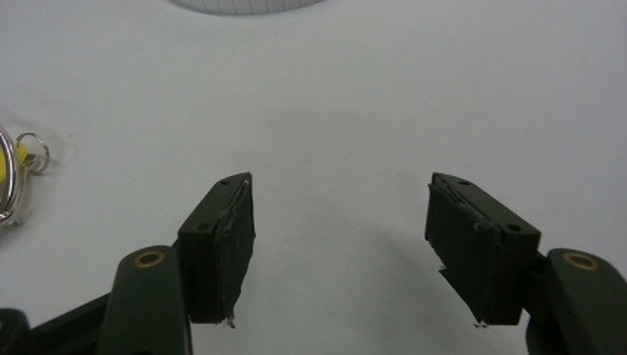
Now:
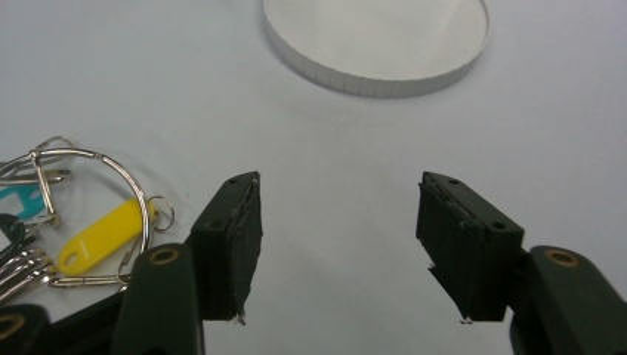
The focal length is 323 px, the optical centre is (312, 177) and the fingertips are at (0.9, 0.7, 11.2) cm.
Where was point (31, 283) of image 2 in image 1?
out of view
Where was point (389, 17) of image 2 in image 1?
out of view
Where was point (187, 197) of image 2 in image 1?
[70, 137]
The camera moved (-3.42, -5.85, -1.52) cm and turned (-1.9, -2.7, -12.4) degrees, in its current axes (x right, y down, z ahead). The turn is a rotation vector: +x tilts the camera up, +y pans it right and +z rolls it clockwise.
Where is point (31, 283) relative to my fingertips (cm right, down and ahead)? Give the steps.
Same point in image 1: out of view, so can't triangulate
Estimated depth ≈ 14.1 cm
Right of the camera ≈ -12.4 cm
Down from the camera ≈ 4.7 cm
Offset = (right, down, depth) − fingertips = (-12.4, 4.7, 14.1) − (0.9, 0.7, 11.2) = (-13.3, 4.0, 2.9) cm
Would the fingertips close on that exact spot? no
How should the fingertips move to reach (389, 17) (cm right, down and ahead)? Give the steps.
Same point in image 1: out of view, so can't triangulate
Estimated depth ≈ 23.1 cm
Right of the camera ≈ 5.5 cm
Down from the camera ≈ -11.6 cm
Offset = (right, down, depth) − fingertips = (5.5, -11.6, 23.1) − (0.9, 0.7, 11.2) = (4.6, -12.3, 11.9) cm
Would the fingertips close on that exact spot? no
